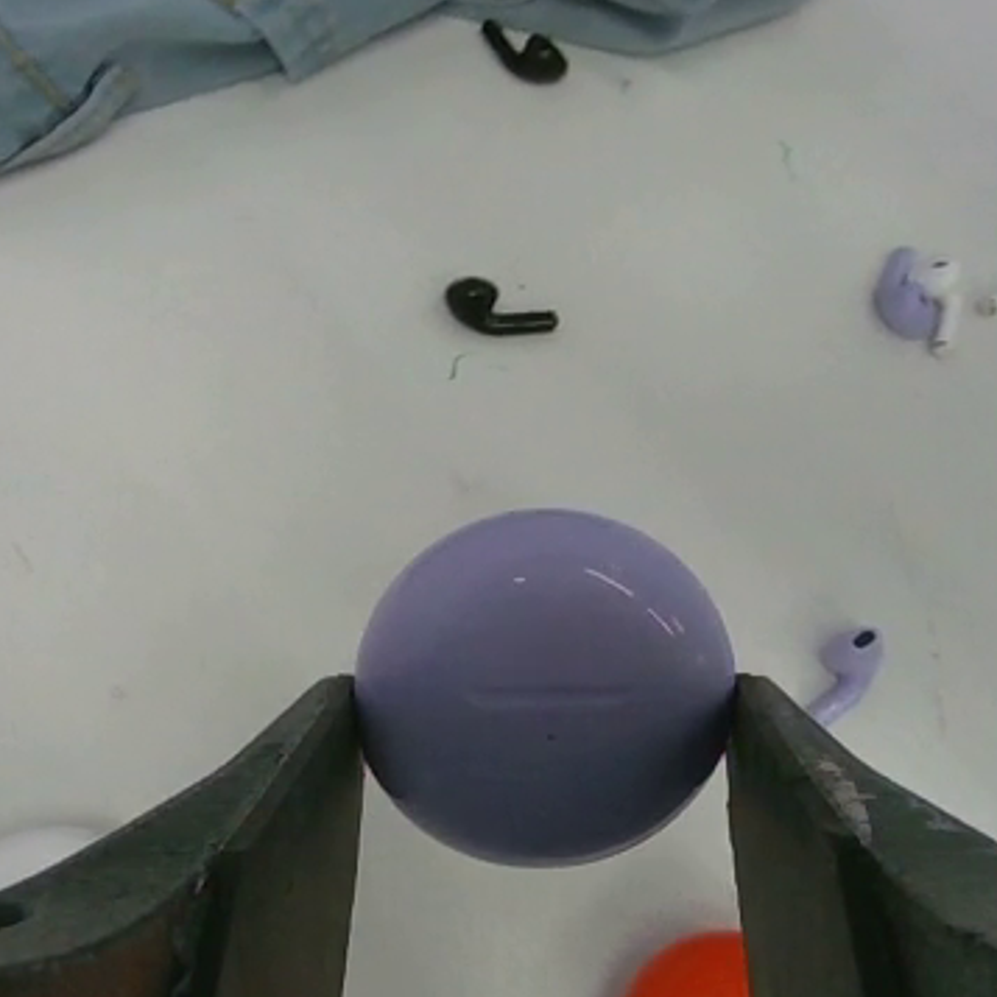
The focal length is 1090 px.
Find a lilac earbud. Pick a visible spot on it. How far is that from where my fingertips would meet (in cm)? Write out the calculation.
Where the fingertips would meet: pixel (547, 703), depth ≈ 14.9 cm
Lilac earbud: pixel (847, 654), depth ≈ 27.1 cm
Ahead = object depth - fingertip depth = 27.1 - 14.9 = 12.2 cm
Right of the fingertips ≈ 7.3 cm
Down from the fingertips ≈ 0.4 cm
Total distance = sqrt(ahead^2 + right^2 + down^2) = sqrt(12.2^2 + 7.3^2 + 0.4^2) = 14.2 cm
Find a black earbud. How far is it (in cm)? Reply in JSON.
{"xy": [470, 297], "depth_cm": 30.4}
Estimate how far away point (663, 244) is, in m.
0.33
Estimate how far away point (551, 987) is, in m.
0.24
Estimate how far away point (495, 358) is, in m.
0.31
